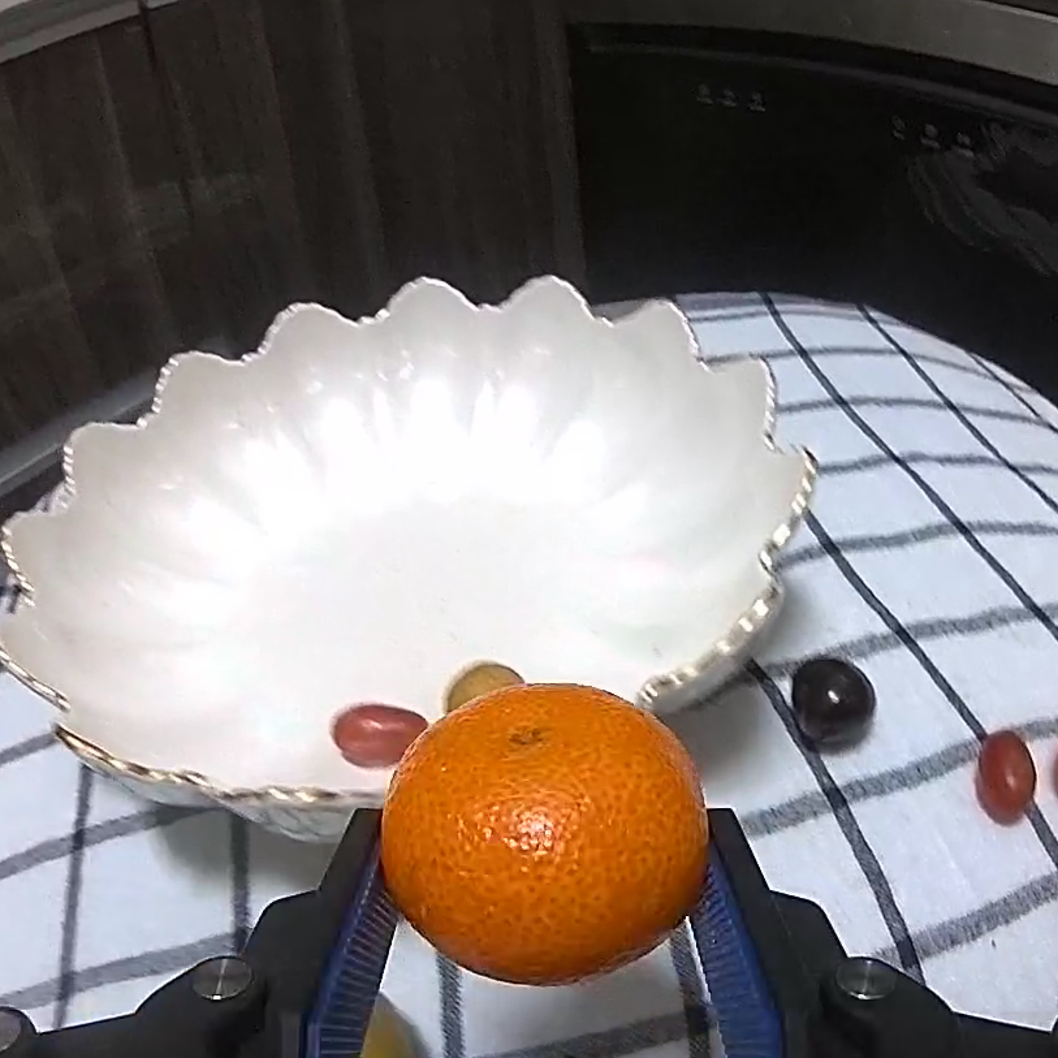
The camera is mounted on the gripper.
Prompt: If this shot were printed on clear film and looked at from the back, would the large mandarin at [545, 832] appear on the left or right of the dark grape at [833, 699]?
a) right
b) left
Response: a

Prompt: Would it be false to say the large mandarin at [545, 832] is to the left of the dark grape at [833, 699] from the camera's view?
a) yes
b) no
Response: b

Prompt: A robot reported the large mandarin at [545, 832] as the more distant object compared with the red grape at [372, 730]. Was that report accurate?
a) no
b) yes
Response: a

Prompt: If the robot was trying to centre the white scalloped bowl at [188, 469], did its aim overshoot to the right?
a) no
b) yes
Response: b

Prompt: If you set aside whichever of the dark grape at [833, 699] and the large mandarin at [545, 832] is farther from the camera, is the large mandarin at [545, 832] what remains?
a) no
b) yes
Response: b

